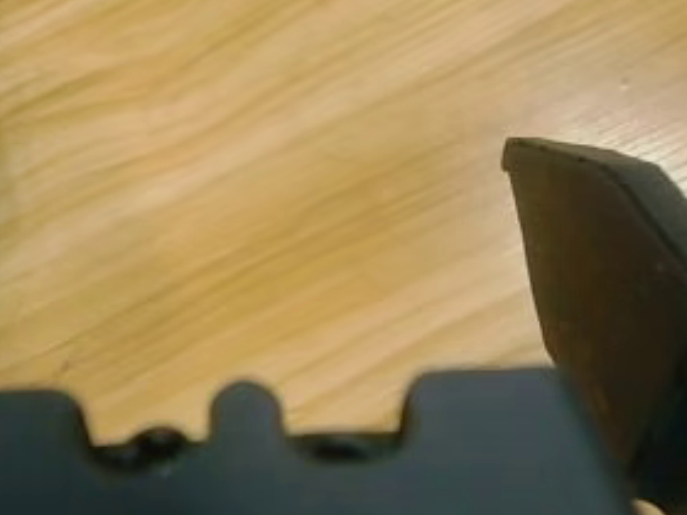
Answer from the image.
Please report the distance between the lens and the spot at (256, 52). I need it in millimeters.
~295 mm
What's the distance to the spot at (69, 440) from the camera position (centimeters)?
~5.3 cm
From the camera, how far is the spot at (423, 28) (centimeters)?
~29.9 cm
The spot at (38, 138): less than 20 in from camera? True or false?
True
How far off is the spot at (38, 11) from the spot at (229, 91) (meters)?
~0.088 m
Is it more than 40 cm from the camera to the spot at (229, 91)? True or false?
False
